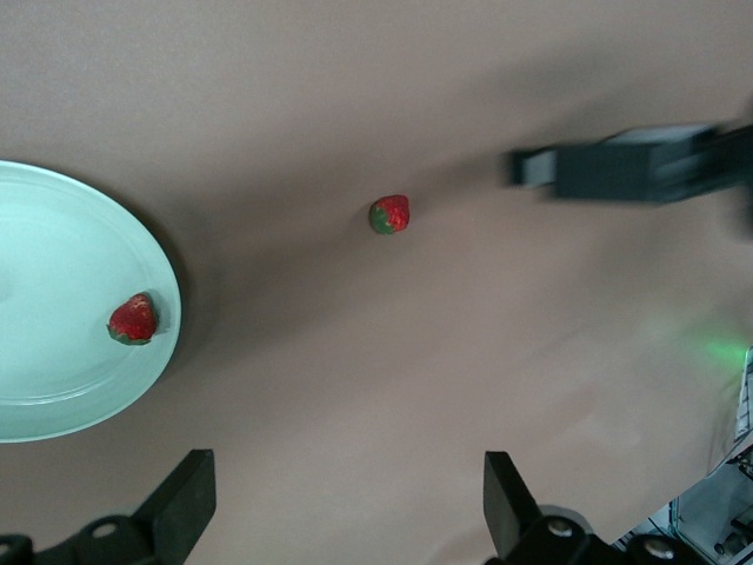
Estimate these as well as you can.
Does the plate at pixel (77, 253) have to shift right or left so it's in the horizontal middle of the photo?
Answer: right
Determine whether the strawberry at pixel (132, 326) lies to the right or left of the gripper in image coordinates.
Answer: left
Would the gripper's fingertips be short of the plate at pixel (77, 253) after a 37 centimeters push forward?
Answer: no
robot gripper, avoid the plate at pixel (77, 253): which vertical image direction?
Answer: down
